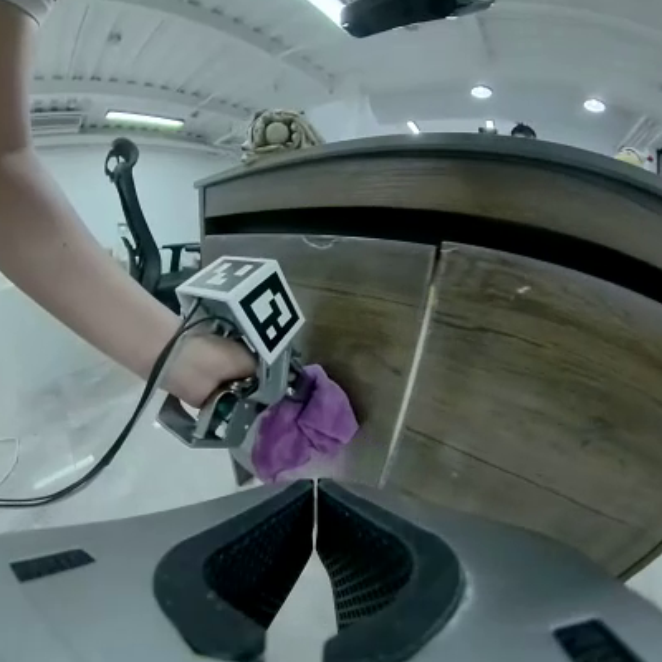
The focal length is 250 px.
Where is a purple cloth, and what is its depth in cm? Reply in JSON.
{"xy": [297, 431], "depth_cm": 29.9}
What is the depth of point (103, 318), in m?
0.15
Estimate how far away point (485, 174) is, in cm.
14.4
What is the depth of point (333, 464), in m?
0.37
